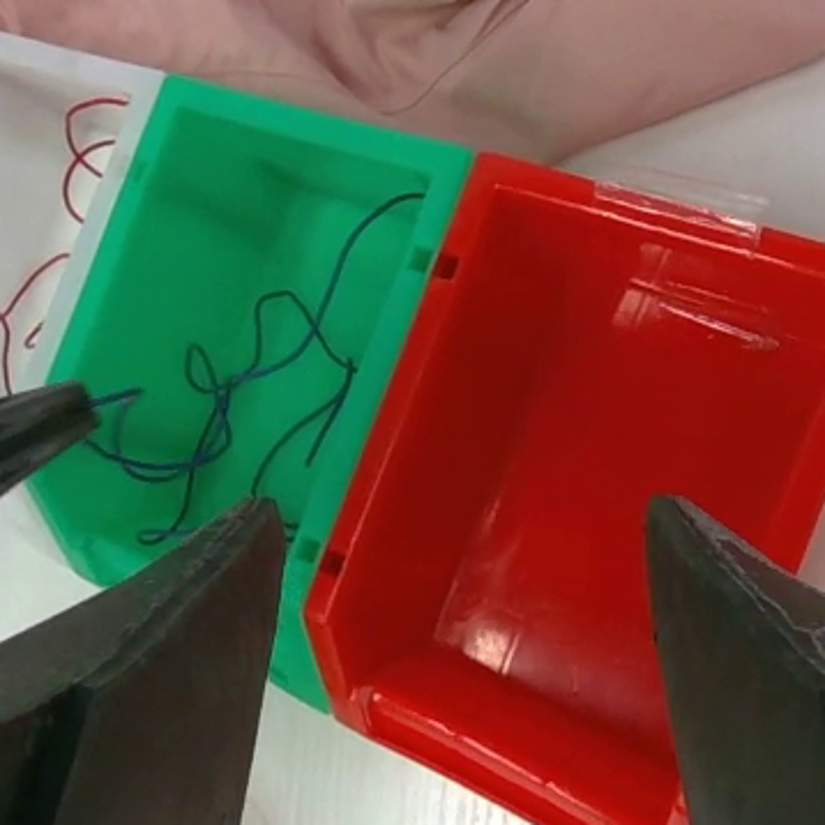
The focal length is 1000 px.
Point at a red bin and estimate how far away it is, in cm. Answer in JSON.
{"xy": [639, 362], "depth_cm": 33.3}
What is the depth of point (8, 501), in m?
0.388
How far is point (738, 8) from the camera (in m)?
0.317
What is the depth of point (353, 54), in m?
0.382
